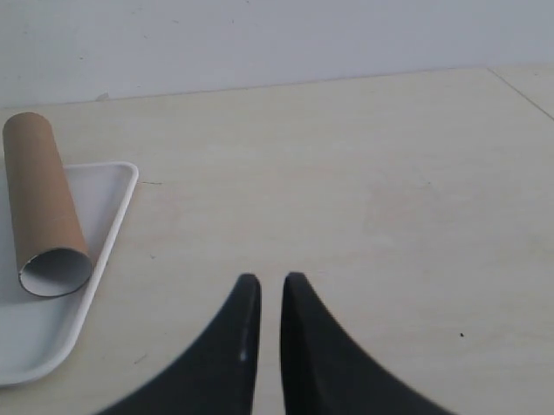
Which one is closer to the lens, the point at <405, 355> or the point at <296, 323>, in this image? The closer one is the point at <296, 323>.
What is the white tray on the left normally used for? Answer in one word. Holding
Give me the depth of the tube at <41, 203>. Roughly 0.370 meters from the viewpoint.
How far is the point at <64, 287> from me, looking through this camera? 0.355 meters, roughly.
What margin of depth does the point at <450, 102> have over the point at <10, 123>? The point at <450, 102> sits 0.110 meters further back.
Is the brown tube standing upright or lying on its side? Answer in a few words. Lying on its side
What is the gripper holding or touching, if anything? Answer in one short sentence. The gripper is not holding anything.
